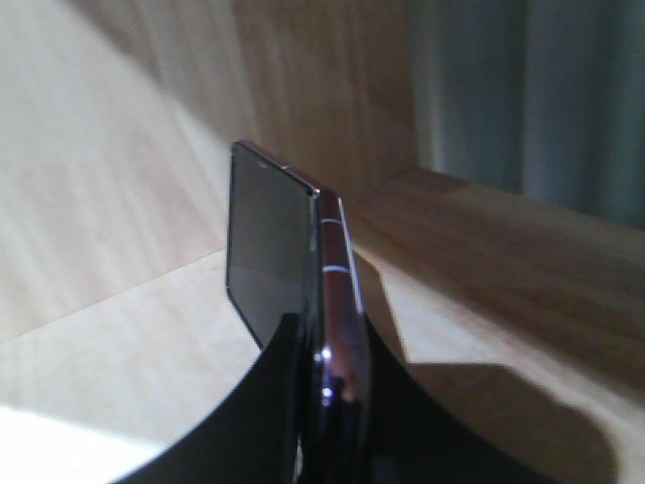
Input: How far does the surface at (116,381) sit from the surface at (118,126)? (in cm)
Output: approx. 11.3 centimetres
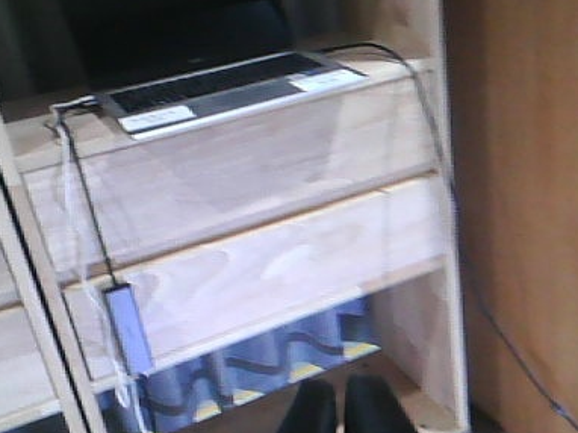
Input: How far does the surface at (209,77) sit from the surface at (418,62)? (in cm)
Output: approx. 28.7 centimetres
